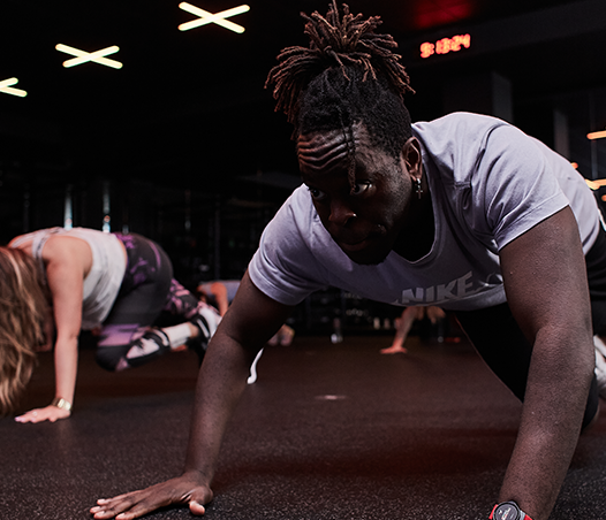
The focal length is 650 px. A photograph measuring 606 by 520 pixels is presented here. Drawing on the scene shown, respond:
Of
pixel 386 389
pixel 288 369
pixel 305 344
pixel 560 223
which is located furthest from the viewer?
pixel 305 344

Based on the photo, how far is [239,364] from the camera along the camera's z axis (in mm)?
1094

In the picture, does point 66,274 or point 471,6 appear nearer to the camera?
point 66,274

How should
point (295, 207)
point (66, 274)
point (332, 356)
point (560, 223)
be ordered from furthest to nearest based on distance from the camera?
point (332, 356), point (66, 274), point (295, 207), point (560, 223)

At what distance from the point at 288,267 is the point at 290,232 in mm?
60

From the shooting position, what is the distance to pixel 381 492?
1118 millimetres

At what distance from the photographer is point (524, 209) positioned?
31.3 inches

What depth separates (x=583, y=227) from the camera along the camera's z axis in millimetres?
1177

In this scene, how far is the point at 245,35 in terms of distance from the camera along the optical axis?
447cm

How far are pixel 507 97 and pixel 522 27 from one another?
0.65 meters

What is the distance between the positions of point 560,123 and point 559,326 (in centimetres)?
514

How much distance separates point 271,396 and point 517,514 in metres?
1.82

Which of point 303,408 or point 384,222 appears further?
point 303,408

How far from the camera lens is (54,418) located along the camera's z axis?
1965 mm

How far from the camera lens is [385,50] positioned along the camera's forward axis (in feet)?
2.93

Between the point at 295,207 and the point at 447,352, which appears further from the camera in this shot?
the point at 447,352

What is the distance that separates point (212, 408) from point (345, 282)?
1.00 feet

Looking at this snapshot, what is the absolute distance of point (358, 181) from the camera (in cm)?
81

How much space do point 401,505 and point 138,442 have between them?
828mm

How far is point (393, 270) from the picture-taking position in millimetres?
989

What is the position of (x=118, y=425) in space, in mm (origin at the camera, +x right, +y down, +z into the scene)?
(-547, 489, 1908)

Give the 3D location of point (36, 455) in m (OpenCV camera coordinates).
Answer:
(-0.62, 0.45, 1.49)

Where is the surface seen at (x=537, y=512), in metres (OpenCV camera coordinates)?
(0.26, 0.28, 0.71)
